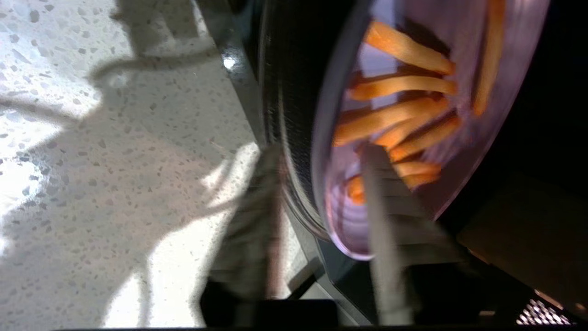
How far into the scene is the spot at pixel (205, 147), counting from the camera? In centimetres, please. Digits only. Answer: 18.8
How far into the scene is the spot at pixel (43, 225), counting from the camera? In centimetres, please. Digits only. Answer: 14.7
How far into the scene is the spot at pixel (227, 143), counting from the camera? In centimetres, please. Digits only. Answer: 19.6
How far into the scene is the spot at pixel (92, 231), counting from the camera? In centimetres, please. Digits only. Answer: 16.5
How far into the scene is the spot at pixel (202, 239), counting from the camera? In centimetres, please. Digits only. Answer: 22.1
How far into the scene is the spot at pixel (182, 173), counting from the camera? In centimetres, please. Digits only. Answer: 18.5
